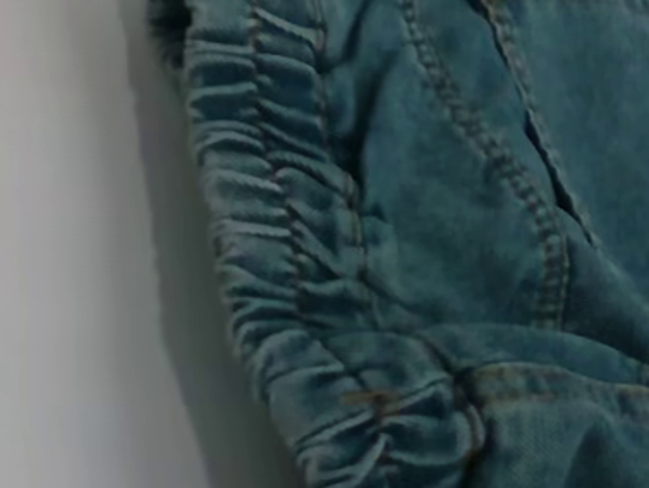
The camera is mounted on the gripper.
Between point (620, 234) and point (423, 253), the one lying at greater depth is point (620, 234).
Point (352, 265) lies at roughly 25 cm from the camera.
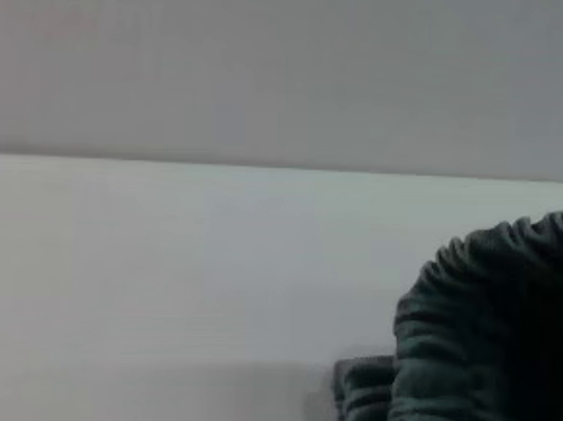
Point (80, 323) lies at roughly 30 cm from the camera.
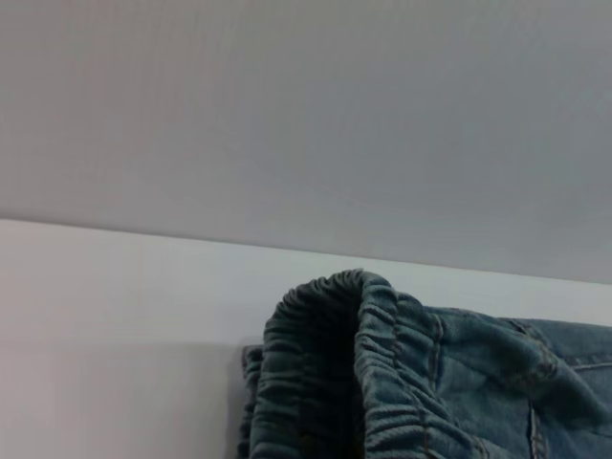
Point (333, 178) lies at roughly 35 cm from the camera.
